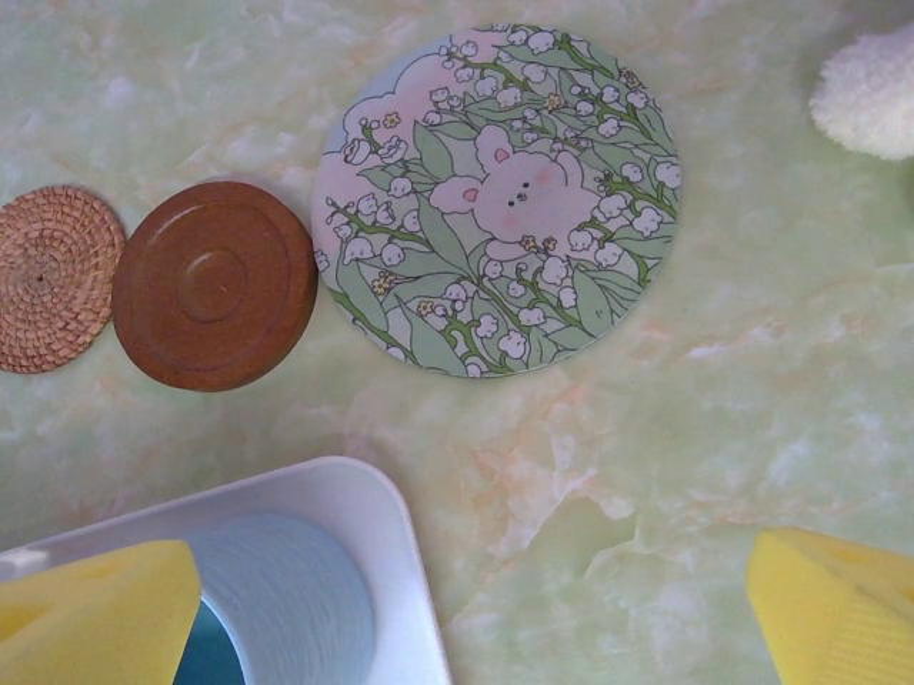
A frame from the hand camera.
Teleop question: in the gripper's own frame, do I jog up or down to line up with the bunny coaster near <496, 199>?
Up
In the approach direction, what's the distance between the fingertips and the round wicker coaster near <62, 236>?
Roughly 23.4 centimetres
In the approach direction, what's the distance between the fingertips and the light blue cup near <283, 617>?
Roughly 6.0 centimetres
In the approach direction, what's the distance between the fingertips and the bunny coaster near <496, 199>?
Roughly 20.2 centimetres
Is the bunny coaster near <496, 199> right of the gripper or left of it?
Right
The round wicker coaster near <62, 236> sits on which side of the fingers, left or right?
Left
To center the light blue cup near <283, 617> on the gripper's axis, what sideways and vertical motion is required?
6.1 centimetres to the left, 8.9 centimetres down
